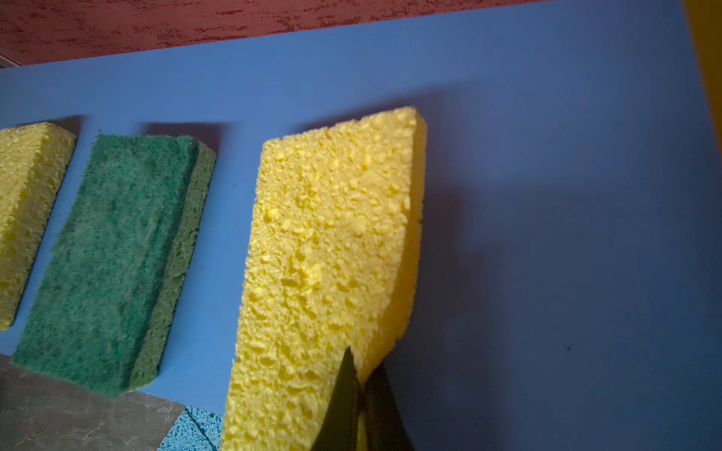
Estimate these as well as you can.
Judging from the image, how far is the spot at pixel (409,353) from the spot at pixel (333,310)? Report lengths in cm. about 3.8 cm
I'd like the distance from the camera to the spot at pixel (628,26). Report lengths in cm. about 11.6 cm
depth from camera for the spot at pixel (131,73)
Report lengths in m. about 0.185 m
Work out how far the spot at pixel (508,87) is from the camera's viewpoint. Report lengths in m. about 0.121 m
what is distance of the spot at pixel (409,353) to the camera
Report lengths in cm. about 10.1 cm
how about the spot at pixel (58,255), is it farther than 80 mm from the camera yep
